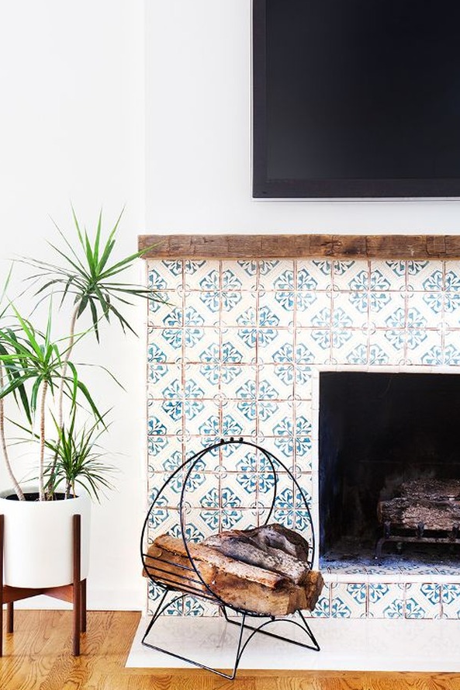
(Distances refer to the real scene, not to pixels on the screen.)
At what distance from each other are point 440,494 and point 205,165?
4.40ft

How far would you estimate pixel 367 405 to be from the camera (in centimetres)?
259

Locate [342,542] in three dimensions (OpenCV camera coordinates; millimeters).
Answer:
(382, 670, 2632)

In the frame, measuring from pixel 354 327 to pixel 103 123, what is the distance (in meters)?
1.11

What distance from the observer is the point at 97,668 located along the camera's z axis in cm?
220

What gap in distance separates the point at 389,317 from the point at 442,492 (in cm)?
64

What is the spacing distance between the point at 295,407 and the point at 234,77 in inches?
42.1

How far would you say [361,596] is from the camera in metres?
2.42

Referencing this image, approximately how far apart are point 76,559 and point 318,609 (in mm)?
769

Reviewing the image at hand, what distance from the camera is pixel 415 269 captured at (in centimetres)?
242

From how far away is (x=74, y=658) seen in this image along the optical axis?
7.44ft

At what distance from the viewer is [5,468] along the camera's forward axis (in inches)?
106

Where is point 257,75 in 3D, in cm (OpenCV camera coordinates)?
(9, -84, 238)

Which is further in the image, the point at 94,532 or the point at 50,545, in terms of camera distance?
the point at 94,532

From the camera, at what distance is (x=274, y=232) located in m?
2.43

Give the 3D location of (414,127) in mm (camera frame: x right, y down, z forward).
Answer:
(578, -680, 2395)

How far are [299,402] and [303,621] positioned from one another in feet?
2.14

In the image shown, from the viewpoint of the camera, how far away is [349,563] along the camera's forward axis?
2.51 m

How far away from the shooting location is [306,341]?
8.01ft

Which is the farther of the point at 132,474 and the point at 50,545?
the point at 132,474
